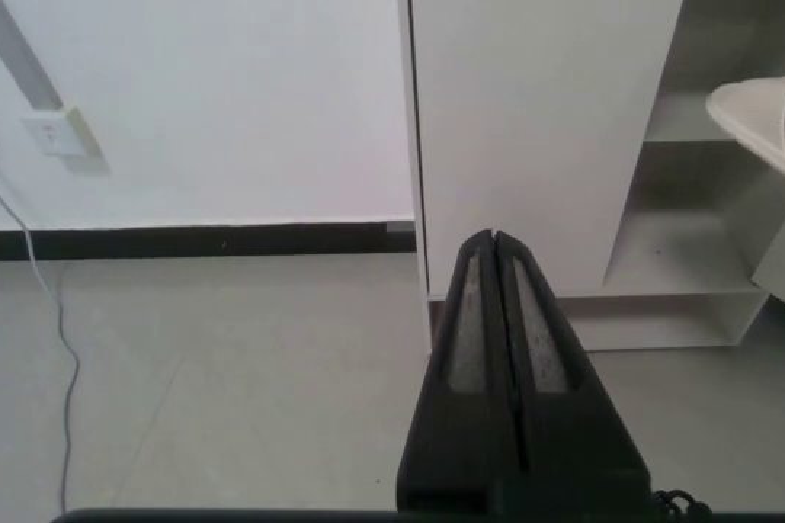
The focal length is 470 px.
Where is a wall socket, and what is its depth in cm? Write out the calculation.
Location: (57, 128)
Opposite edges: (57, 111), (63, 155)
Size in the image = √((63 - 57)² + (155 - 111)²) = 44 px
Actual size ≈ 7.8 cm
Depth = focal length × actual size / size in the image = 470 × 7.8 / 44 = 83.3 cm
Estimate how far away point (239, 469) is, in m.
0.696
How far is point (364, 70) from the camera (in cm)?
78.0
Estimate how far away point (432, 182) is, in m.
0.590
